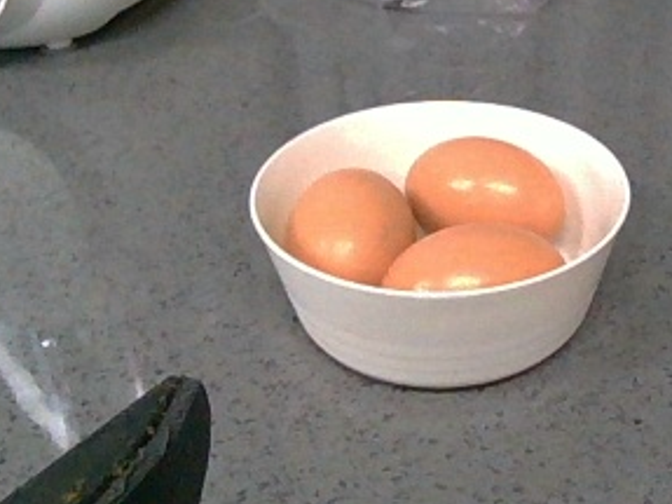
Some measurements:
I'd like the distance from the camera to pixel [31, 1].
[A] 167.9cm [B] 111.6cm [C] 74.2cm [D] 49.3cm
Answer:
D
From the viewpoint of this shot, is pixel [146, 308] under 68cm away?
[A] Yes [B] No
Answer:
A
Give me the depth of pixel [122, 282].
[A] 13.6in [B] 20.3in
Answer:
A
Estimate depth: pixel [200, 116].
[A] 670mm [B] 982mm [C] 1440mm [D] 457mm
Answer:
D
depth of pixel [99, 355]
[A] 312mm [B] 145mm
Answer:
A
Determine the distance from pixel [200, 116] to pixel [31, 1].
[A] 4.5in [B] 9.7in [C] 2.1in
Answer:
A
